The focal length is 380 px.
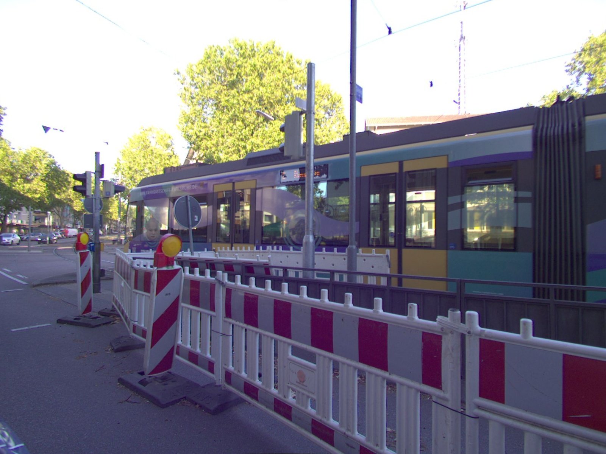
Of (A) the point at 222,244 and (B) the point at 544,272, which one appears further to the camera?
(A) the point at 222,244

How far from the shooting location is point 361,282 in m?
5.98

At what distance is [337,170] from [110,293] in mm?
6160

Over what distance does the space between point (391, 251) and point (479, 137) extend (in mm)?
2070

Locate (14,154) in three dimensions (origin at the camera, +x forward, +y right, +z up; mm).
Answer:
(61375, -48557, 11925)

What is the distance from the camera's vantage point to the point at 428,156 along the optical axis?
614 cm

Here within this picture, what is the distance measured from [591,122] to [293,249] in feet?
14.6

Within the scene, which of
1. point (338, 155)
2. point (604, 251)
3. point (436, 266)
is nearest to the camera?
point (604, 251)

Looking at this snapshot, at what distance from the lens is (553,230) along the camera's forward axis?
5.12 m

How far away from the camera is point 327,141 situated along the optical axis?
319 inches

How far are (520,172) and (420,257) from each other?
1823mm

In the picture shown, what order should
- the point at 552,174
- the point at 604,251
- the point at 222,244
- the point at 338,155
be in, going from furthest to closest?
1. the point at 222,244
2. the point at 338,155
3. the point at 552,174
4. the point at 604,251

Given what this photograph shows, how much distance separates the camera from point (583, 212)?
494 centimetres

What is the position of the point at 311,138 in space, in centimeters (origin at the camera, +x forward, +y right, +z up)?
(487, 11, 111)

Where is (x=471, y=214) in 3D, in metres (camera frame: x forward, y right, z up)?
(5.72, 2.48, 0.18)

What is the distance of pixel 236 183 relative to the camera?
8.94 metres

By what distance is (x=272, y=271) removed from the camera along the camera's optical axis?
16.6ft

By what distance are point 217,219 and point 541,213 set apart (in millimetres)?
6611

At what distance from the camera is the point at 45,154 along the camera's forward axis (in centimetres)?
6825

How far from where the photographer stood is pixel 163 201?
10.8 m

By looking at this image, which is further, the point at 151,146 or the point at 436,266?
the point at 151,146

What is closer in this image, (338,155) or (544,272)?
(544,272)

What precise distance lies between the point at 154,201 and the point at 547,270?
9.83 metres
